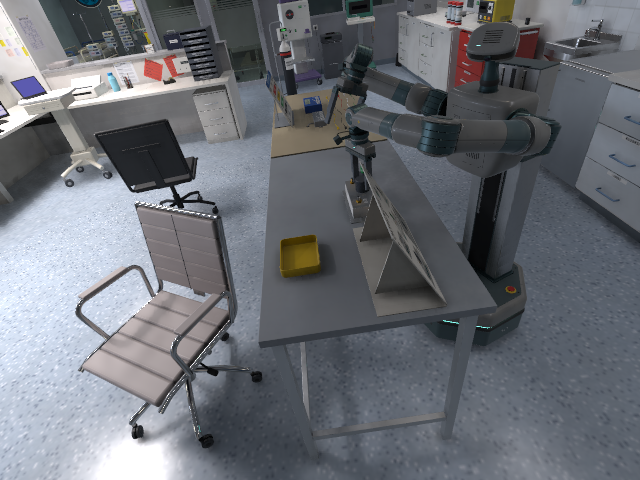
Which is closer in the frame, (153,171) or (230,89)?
(153,171)

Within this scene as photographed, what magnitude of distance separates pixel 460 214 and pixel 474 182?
111.5 centimetres

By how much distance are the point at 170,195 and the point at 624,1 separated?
4233mm

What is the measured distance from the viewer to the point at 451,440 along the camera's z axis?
145.4 cm

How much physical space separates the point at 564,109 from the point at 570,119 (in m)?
0.103

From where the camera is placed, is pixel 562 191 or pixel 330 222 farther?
pixel 562 191

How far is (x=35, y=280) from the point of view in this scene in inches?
107.15

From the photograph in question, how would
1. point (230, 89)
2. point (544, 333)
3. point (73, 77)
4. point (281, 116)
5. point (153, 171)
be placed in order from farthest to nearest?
point (73, 77)
point (230, 89)
point (153, 171)
point (281, 116)
point (544, 333)

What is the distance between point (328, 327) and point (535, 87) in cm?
110.3

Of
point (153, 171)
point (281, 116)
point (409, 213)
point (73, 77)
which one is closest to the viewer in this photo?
point (409, 213)

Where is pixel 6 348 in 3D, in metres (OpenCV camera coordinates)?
(-1.976, 0.684, 2.190)

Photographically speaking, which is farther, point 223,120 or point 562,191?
point 223,120

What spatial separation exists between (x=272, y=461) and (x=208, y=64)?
430.5 centimetres

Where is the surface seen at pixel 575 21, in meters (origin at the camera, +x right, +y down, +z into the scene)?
(2.333, -1.995, 3.172)

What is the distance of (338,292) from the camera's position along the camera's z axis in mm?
1039

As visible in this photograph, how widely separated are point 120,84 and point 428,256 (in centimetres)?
513.1

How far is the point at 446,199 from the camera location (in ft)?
9.449

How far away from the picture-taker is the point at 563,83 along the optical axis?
2.636m

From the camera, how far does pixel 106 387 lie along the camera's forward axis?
187.1 centimetres

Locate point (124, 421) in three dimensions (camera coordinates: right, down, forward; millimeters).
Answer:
(-959, 891, 1705)

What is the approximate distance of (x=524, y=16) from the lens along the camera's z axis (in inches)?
151.49

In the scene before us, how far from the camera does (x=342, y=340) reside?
1.915m

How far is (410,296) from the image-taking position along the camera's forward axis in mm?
987
